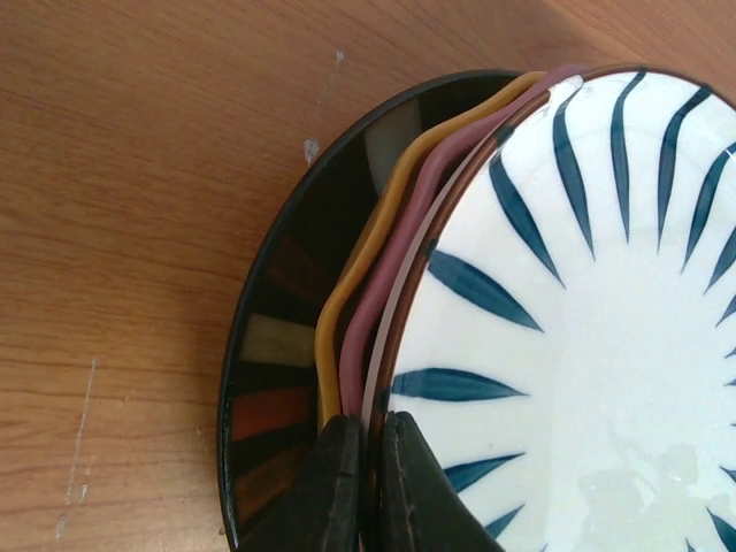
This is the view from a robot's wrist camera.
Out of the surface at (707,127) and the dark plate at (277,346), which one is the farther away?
the surface at (707,127)
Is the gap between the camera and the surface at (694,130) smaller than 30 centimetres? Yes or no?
yes
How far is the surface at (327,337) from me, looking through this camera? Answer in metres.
0.108 metres
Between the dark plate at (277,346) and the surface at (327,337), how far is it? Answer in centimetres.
1.8 centimetres
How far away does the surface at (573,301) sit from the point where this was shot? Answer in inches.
5.6 inches
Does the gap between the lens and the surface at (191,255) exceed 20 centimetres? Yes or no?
no
